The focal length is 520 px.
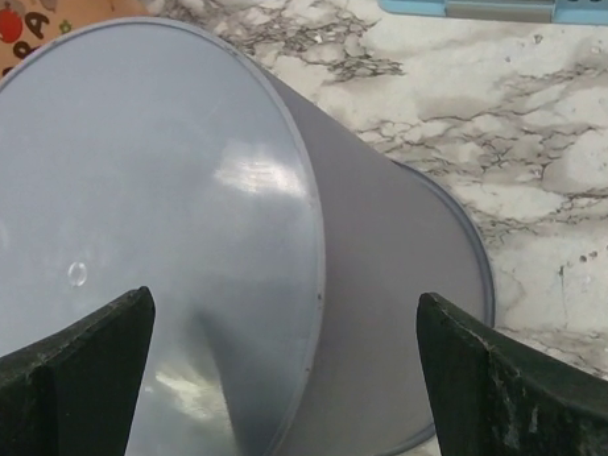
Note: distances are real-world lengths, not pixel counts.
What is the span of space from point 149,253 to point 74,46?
9.3 cm

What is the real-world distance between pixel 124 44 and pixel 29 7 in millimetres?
246

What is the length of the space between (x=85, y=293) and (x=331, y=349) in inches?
3.58

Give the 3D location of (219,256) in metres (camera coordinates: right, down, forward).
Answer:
(-0.026, 0.009, 0.159)

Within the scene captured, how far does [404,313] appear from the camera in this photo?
0.701 ft

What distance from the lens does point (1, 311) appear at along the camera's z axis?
0.20m

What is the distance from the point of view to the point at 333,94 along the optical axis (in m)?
0.46

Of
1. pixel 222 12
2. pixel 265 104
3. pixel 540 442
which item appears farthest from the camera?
pixel 222 12

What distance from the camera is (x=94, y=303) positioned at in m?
0.18

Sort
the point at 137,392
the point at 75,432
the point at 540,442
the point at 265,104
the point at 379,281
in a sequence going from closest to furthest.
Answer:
the point at 540,442
the point at 75,432
the point at 137,392
the point at 265,104
the point at 379,281

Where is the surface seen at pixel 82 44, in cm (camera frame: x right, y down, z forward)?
(-8.6, -7.1, 19.9)

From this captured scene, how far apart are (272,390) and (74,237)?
0.313 feet

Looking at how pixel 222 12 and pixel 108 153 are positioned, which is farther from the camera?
pixel 222 12

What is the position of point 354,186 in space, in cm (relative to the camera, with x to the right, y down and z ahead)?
(1.7, -1.4, 17.6)

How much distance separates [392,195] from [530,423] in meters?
0.16

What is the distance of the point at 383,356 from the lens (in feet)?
0.64

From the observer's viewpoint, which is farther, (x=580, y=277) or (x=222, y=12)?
(x=222, y=12)

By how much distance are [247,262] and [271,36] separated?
394 millimetres

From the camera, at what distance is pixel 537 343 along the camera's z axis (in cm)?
36.0

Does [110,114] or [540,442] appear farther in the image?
[110,114]

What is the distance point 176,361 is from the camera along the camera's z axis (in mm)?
160

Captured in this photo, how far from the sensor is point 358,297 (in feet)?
0.54

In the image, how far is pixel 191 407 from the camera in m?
0.15
